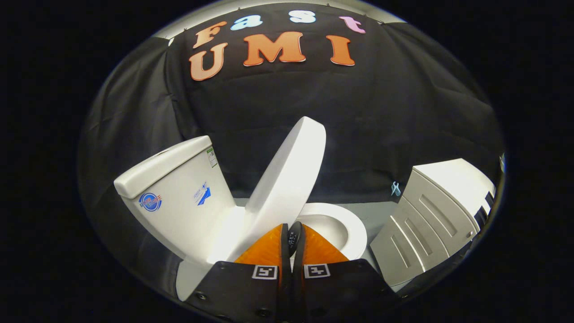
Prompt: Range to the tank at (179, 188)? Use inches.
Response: 10.8in

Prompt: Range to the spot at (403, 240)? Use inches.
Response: 14.4in

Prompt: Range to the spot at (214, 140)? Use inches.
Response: 39.3in

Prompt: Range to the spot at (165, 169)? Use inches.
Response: 9.1in

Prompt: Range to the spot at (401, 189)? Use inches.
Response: 44.0in

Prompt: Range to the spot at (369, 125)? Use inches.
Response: 34.7in

